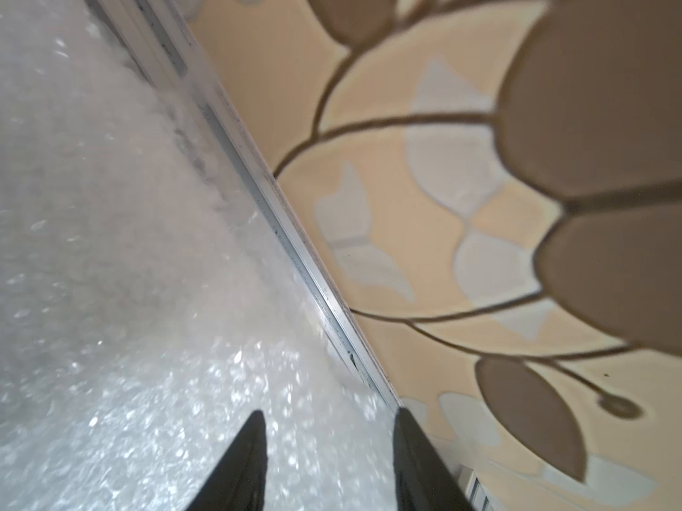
Find the distance between the spot at (471, 466) and the camera.

12.5 inches

Find the distance between the spot at (355, 196) and the camera.

8.0 inches

Find the distance between the spot at (341, 118) and the camera.

6.9 inches

